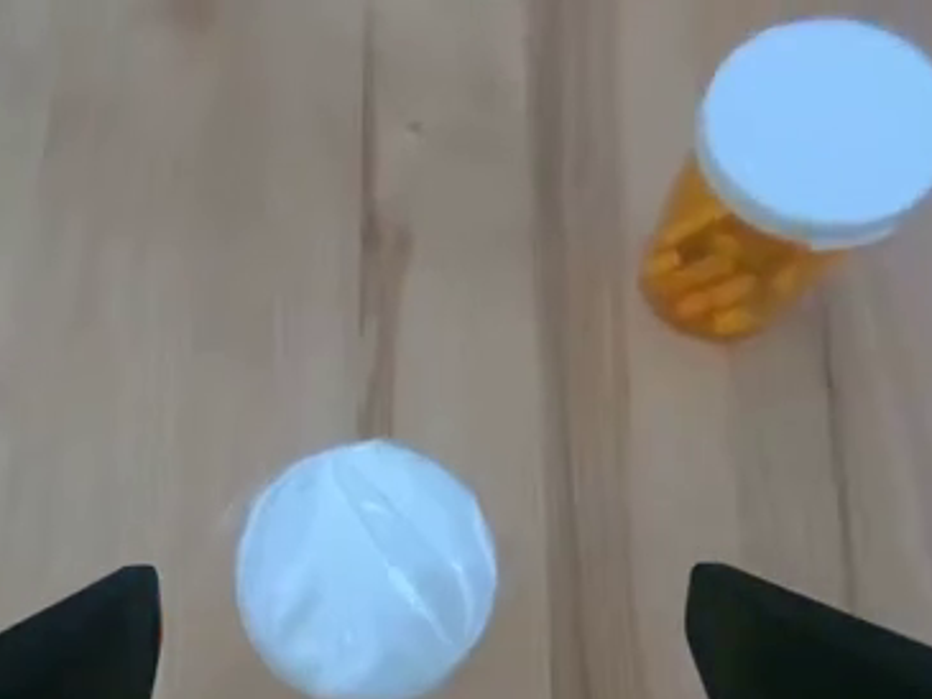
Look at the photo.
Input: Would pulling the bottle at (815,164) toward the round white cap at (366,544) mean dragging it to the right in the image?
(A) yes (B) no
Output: (B)
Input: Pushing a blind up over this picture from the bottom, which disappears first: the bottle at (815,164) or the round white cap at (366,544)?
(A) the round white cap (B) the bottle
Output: (A)
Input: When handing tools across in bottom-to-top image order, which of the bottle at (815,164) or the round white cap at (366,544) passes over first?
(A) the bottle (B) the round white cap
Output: (B)
